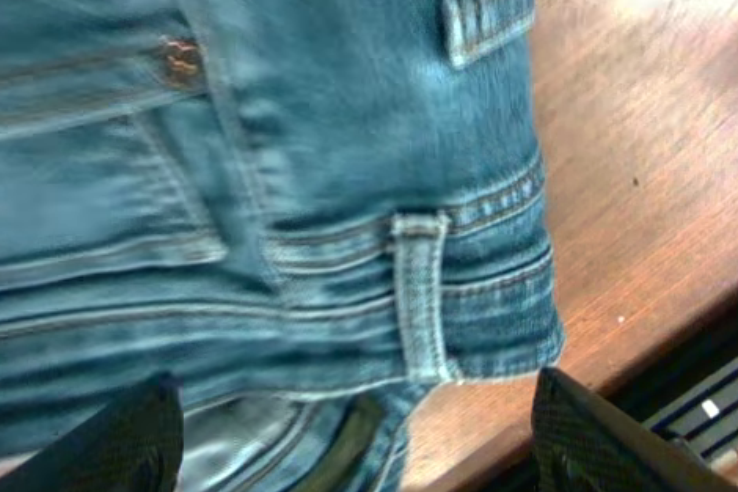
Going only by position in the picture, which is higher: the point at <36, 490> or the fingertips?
the fingertips
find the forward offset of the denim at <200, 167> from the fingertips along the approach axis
roughly 73 millimeters
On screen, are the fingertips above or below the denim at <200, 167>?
below
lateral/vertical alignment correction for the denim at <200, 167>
47 millimeters left, then 18 millimeters up
